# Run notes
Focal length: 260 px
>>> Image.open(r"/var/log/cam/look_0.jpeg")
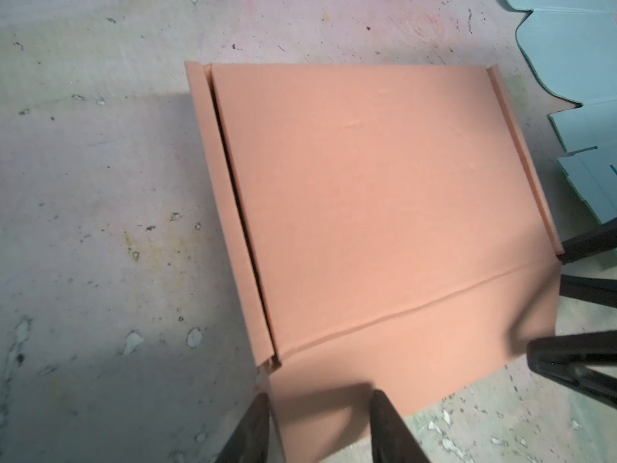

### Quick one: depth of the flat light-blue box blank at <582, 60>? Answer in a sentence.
Relative to the camera, the flat light-blue box blank at <582, 60> sits at a depth of 27 centimeters.

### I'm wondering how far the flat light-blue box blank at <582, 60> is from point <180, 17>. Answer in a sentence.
Taking depth into account, point <180, 17> and the flat light-blue box blank at <582, 60> are 37 centimeters apart.

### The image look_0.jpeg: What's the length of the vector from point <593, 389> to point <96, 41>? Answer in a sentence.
In the real scene, point <593, 389> and point <96, 41> are separated by 27 centimeters, point to point.

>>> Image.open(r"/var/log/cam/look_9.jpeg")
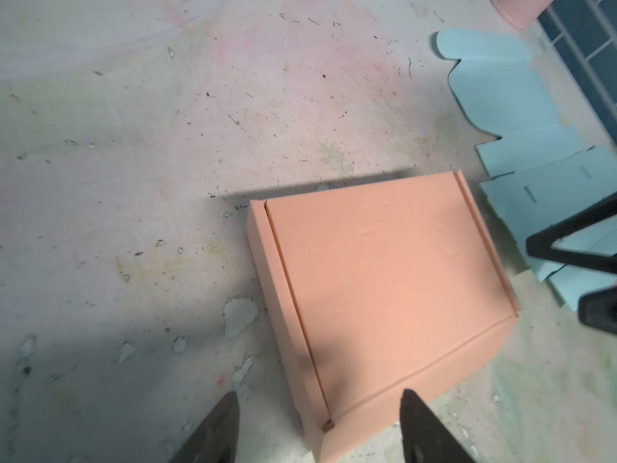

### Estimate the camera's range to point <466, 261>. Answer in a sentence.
Relative to the camera, point <466, 261> sits at a depth of 16 centimeters.

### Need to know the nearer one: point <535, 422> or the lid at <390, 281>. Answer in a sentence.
The nearer to the camera, of point <535, 422> and the lid at <390, 281>, is the lid at <390, 281>.

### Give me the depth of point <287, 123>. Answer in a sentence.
In this image, the depth of point <287, 123> is roughly 21 centimeters.

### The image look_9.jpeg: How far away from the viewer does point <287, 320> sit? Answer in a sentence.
The depth of point <287, 320> is 11 centimeters.

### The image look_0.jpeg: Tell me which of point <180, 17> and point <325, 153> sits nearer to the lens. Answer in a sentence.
Looking at point <180, 17> and point <325, 153>, what sits nearer the lens is point <325, 153>.

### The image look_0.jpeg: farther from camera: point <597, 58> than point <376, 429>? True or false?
True

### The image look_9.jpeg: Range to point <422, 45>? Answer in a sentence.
Looking through the camera, point <422, 45> is about 31 centimeters away.

